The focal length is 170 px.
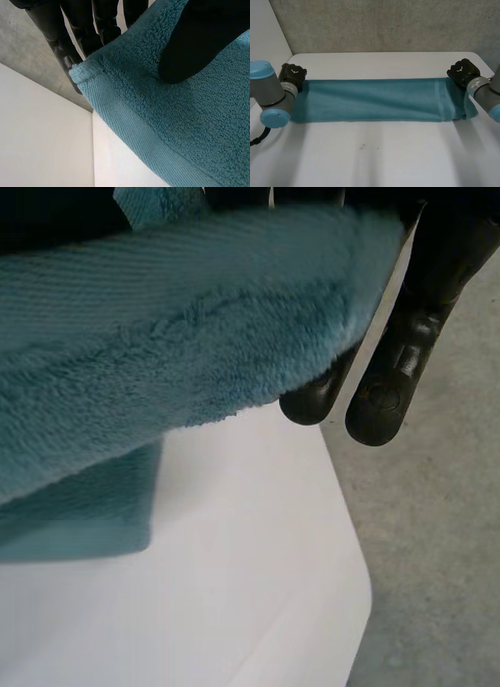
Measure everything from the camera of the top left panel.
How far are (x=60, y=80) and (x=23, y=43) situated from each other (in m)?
0.151

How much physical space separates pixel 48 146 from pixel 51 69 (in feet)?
0.943

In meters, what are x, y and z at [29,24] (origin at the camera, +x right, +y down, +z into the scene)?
(-0.277, -0.202, 0.491)

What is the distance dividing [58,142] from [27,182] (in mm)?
123

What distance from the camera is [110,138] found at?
390 mm

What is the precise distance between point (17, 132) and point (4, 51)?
1.024 feet

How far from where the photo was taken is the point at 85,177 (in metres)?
0.339

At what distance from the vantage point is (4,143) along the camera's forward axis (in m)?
0.288

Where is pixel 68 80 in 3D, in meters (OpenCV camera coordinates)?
(-0.193, -0.044, 0.573)

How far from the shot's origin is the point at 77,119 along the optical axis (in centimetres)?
51.3

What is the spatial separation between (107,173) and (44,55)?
40.8cm

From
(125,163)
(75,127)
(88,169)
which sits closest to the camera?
(125,163)

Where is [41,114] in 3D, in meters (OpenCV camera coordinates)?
(-0.208, 0.051, 0.422)

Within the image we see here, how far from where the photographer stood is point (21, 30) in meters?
0.493

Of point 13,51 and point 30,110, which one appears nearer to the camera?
point 30,110

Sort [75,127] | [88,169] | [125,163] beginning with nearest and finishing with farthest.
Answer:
[125,163]
[88,169]
[75,127]

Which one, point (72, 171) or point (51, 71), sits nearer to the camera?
point (72, 171)

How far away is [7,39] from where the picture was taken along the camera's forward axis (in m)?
0.495

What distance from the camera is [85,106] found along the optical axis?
24.18 inches

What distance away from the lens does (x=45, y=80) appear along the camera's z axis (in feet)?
1.839

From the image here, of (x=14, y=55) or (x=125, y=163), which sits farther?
(x=14, y=55)

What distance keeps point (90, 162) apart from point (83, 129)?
0.123 meters

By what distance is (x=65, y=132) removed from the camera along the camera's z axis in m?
0.422
